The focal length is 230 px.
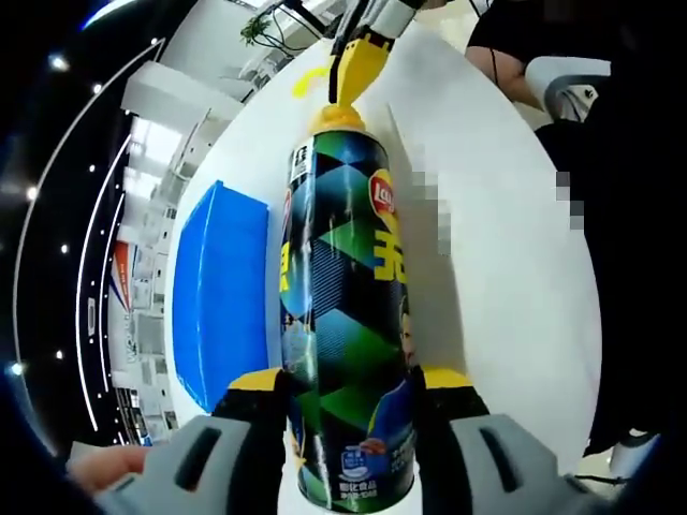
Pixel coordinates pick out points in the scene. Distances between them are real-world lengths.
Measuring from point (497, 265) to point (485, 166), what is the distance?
72mm

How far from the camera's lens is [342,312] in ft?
0.29

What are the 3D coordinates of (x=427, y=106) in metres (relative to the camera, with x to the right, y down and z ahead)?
(0.072, -0.147, 0.171)

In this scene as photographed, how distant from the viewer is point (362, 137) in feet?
0.40

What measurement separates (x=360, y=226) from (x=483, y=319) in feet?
0.32

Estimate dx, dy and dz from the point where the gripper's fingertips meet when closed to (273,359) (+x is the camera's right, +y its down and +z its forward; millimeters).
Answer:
(-80, 54, 89)

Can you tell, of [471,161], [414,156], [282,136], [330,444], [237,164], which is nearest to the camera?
[330,444]

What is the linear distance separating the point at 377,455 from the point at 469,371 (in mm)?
81

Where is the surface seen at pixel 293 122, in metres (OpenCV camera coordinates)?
(-0.096, -0.228, 0.316)

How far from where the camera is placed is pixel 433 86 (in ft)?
0.56

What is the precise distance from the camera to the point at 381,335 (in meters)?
0.09

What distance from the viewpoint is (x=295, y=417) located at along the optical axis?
0.264 feet

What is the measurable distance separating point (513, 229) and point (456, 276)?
0.05m

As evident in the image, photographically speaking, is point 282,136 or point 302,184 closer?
point 302,184

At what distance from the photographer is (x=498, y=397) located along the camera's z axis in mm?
102

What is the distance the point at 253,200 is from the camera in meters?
0.26

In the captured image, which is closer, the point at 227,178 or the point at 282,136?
the point at 282,136

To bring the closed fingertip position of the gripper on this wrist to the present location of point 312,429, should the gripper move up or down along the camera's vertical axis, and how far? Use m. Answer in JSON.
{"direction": "down", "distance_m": 0.019}

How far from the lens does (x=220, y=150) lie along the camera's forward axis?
0.62 metres

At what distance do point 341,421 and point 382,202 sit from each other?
0.335 ft

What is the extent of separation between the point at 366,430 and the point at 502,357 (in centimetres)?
9.5

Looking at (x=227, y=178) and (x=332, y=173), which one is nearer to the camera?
(x=332, y=173)

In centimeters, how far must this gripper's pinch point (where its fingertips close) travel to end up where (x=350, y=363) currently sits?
4.3

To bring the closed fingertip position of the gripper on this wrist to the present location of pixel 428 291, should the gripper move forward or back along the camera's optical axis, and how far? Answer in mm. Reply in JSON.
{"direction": "forward", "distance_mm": 22}

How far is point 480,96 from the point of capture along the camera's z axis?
0.453 ft

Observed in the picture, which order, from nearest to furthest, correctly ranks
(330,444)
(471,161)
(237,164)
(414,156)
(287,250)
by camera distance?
(330,444) < (287,250) < (471,161) < (414,156) < (237,164)

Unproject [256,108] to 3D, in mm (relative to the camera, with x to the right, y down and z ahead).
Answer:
(-272, -432, 496)
